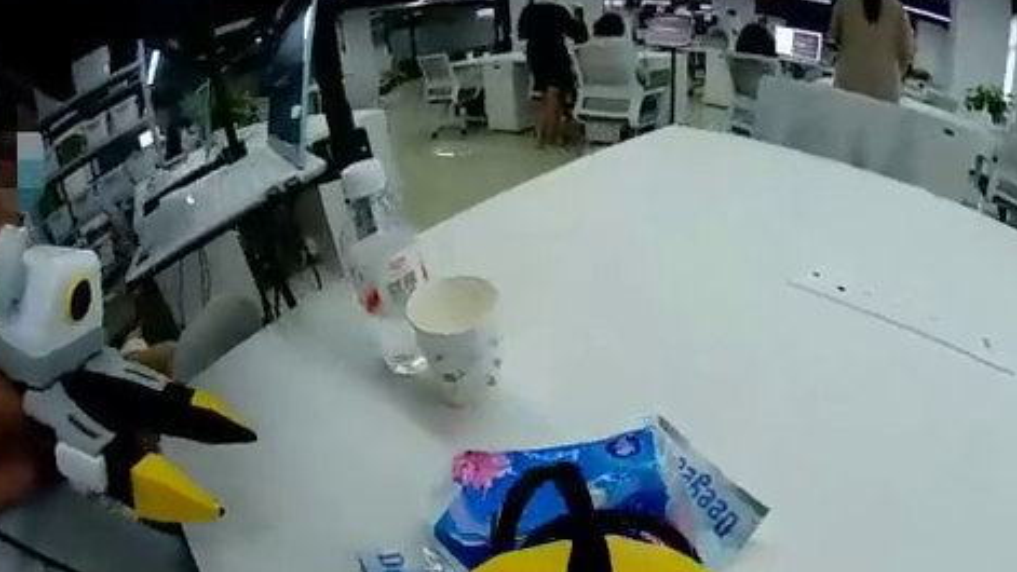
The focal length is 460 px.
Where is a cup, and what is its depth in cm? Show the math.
Position in the image: (452, 311)
Edges: (449, 277), (461, 404)
Size in pixels = √((461 - 449)² + (404 - 277)²) = 128 px
True size ≈ 9.5 cm
Depth = focal length · true size / size in pixels = 460 · 9.5 / 128 = 34.1 cm
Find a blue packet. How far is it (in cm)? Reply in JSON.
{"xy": [620, 467], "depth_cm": 23.9}
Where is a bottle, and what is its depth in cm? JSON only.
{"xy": [385, 264], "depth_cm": 30.4}
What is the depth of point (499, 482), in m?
0.245
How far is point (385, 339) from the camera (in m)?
0.347
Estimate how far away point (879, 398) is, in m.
0.317
